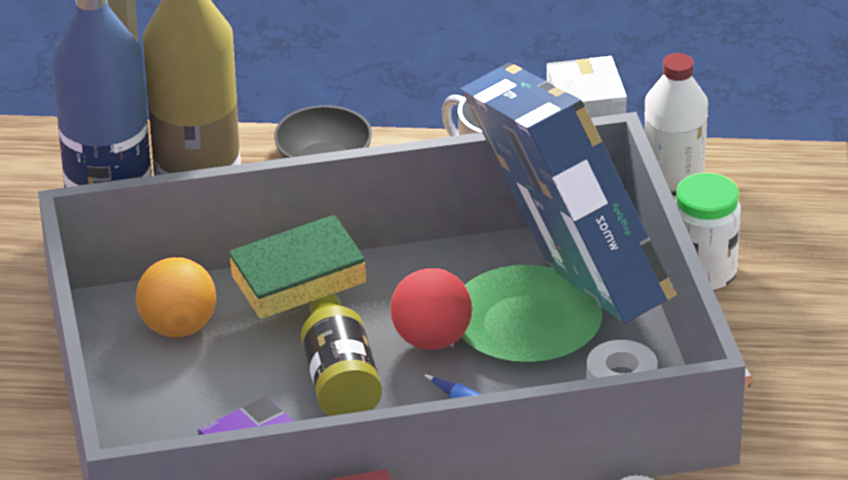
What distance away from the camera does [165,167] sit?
10.658ft

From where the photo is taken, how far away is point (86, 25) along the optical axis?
3124mm

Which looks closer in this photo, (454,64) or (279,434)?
(279,434)

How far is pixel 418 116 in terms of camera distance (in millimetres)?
4547

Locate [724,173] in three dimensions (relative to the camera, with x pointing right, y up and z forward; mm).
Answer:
(311, 69, 3389)

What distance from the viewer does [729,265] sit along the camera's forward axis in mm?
3221

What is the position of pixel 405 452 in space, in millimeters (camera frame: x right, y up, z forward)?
(-17, -191, 2944)

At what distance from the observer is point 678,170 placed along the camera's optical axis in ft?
10.88

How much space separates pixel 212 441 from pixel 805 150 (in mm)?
833

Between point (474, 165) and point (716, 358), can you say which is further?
point (474, 165)

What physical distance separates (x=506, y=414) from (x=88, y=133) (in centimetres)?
53.1

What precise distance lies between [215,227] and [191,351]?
13.9 cm

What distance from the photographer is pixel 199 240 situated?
324.3 centimetres

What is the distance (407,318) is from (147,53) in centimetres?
36.6

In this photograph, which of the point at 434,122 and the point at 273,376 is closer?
the point at 273,376

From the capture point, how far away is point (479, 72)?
4628 mm

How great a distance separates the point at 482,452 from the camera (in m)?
2.96
